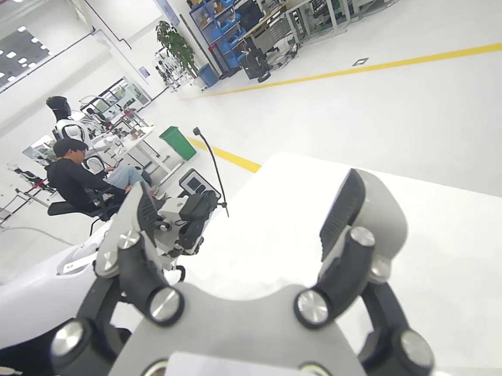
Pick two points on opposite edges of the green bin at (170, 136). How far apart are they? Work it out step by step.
Real size ~ 49.7 cm
Edge pixels: (166, 130), (192, 156)
Apparent size = sqrt((192 - 166)**2 + (156 - 130)**2) = 37 px
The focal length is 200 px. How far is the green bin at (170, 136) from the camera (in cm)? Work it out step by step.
Depth = focal length * real size / apparent size = 200 * 49.7 / 37 = 268.6 cm
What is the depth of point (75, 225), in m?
3.18
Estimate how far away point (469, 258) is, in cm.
25.6
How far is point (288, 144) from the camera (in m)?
1.81
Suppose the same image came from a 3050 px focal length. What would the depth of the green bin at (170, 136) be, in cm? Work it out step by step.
Depth = focal length * real size / apparent size = 3050 * 49.7 / 37 = 4096.9 cm
